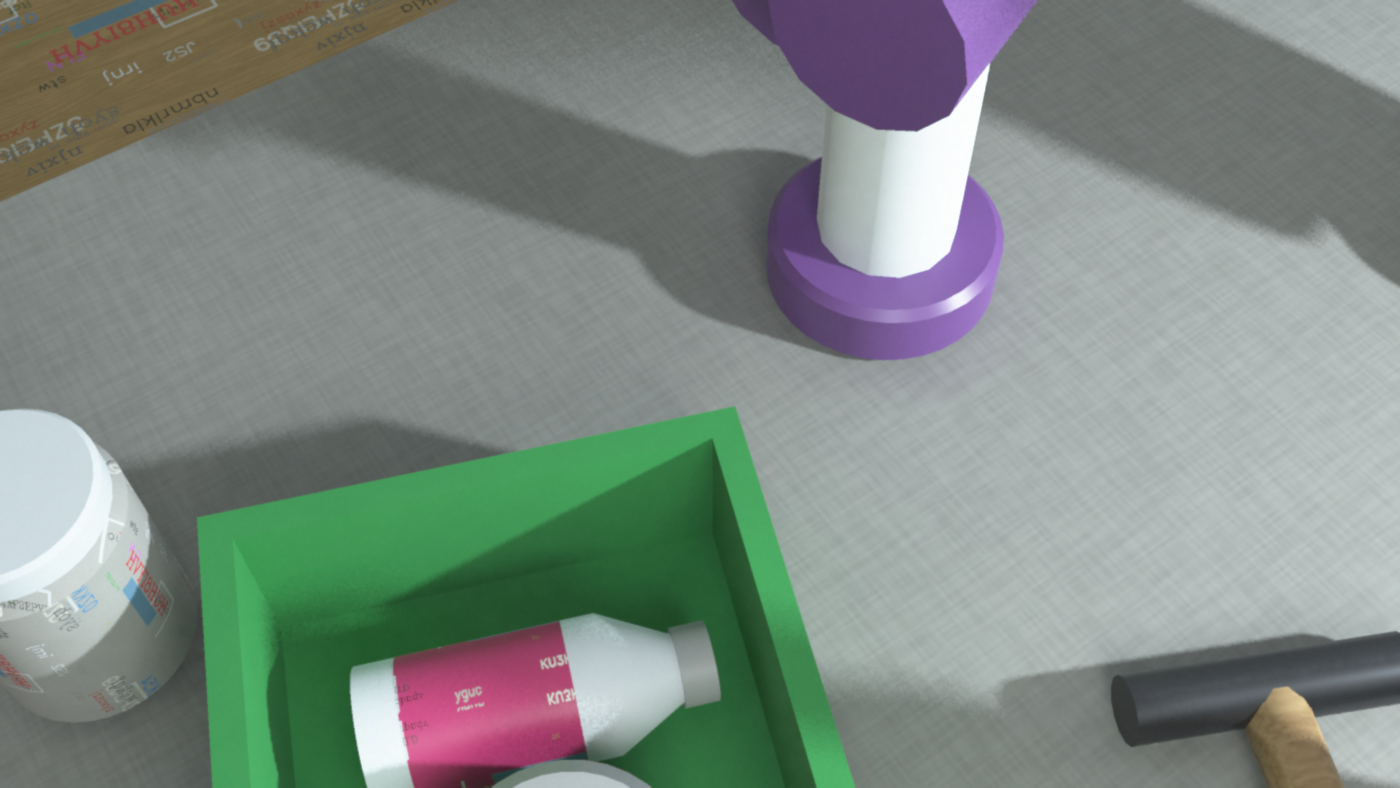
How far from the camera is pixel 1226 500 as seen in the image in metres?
0.619

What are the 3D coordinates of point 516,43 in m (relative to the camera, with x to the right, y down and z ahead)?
(-0.097, -0.186, 0.783)

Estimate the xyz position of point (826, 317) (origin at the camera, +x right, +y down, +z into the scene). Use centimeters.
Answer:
(5.5, -3.3, 64.5)

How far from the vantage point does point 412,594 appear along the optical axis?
58.9cm

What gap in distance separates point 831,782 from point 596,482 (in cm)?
14.7

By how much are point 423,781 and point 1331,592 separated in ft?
1.192

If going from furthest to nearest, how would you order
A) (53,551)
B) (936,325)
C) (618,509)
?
(936,325) → (618,509) → (53,551)

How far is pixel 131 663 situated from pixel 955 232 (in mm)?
383

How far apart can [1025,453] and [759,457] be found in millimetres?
114

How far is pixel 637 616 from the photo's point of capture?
0.587m

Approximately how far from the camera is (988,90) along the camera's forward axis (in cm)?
76.0

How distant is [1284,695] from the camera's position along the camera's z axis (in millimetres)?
542

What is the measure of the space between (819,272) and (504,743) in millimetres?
250

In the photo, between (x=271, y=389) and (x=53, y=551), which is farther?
(x=271, y=389)

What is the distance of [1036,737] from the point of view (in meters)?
0.560

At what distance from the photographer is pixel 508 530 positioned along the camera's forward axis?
0.567 m

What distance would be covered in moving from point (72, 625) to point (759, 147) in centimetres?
39.3

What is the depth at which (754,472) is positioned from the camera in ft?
1.774

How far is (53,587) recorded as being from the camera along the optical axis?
0.494 metres

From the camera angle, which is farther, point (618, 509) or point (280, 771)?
point (618, 509)

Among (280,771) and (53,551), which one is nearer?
(53,551)

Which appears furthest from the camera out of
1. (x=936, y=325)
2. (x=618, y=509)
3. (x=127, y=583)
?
(x=936, y=325)

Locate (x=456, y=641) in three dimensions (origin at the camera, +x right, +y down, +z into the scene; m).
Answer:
(-0.096, 0.097, 0.582)
